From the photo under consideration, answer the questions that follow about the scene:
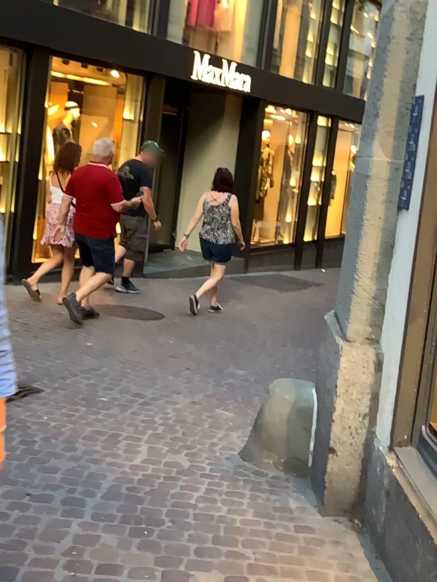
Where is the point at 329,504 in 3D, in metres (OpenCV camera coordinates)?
(0.45, 0.87, 3.39)

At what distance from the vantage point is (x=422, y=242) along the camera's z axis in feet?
9.80

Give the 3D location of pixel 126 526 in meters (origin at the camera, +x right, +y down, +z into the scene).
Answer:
(-0.34, 0.87, 3.07)

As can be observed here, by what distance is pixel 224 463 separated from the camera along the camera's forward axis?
386 cm

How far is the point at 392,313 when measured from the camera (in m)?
3.28

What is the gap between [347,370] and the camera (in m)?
3.36

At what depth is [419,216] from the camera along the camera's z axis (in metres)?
2.99

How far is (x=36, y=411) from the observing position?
4361 mm

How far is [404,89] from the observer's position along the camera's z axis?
3.10 metres

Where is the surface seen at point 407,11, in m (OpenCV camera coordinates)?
(0.77, -1.13, 3.13)

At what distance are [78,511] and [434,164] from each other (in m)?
1.88

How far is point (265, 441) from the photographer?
3931 millimetres

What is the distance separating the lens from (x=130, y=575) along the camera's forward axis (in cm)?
271
